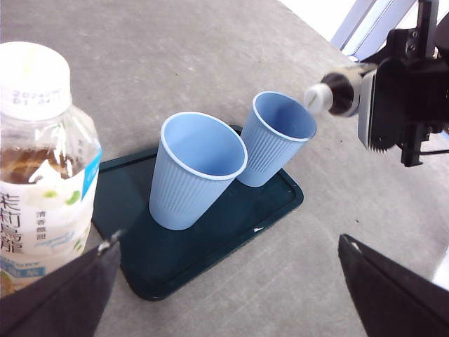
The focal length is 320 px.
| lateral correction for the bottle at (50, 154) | left |
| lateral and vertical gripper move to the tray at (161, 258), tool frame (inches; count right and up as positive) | -3, -5 |
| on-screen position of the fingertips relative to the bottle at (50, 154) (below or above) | below |
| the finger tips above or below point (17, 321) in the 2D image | above |
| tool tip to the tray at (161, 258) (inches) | 8 |
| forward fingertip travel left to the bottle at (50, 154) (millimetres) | 35 |
